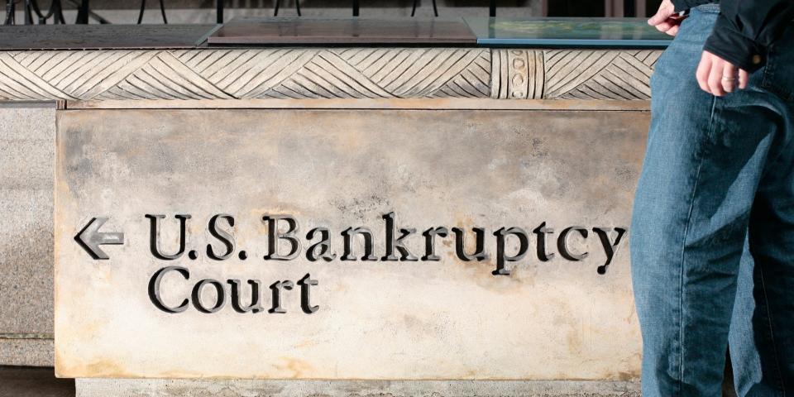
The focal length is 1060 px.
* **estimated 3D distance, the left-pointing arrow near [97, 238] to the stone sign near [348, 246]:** 1.7 ft
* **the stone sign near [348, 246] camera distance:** 7.3 ft
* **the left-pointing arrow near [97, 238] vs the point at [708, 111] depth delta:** 1.7 ft
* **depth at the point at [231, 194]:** 7.3 ft
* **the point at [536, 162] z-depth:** 7.3 ft
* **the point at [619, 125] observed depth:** 7.3 ft
